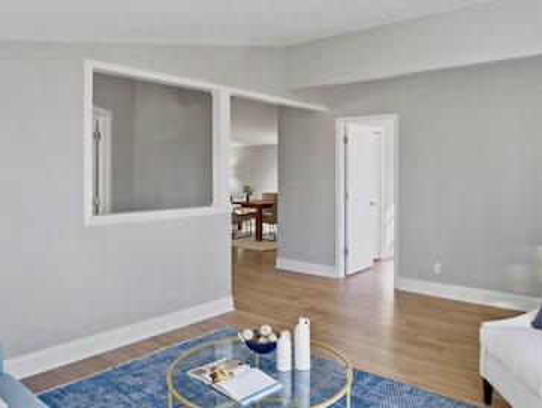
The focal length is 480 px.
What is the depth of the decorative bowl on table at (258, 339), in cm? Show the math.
Opposite edges: (238, 335), (278, 335)
True size ≈ 20.4 cm
Apparent size = 278 − 238 = 40 px
Distance from the camera = focal length × true size / apparent size = 480 × 20.4 / 40 = 244.8 cm
